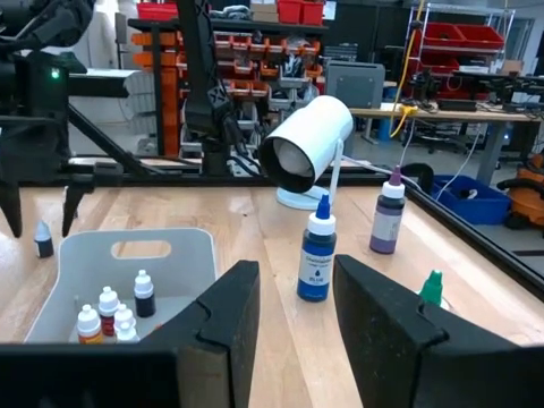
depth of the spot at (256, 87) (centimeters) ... 206.0
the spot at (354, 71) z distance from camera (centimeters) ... 201.9
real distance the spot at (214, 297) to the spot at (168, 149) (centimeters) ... 245.6
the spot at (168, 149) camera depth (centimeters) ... 240.5
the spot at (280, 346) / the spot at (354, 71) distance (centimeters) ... 194.6
